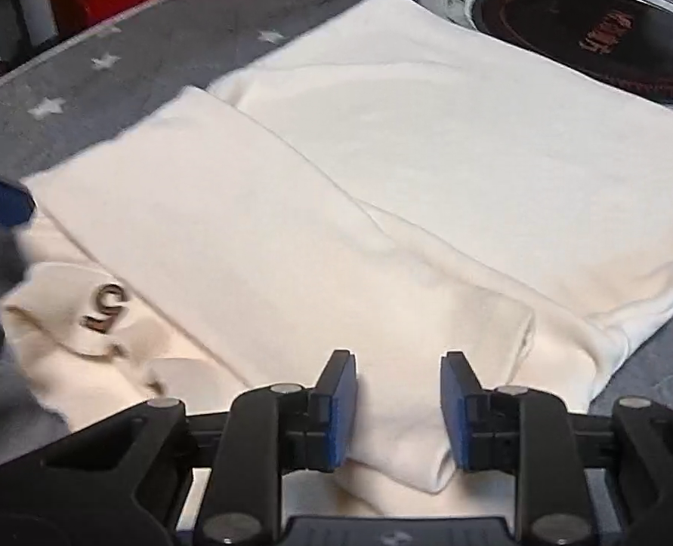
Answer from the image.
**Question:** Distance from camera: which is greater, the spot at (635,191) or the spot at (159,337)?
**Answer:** spot at (635,191)

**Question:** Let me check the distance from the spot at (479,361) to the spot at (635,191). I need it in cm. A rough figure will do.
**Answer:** 14

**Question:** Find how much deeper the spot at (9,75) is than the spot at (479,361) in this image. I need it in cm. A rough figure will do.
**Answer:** 20

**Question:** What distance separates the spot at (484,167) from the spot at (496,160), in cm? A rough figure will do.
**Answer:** 1

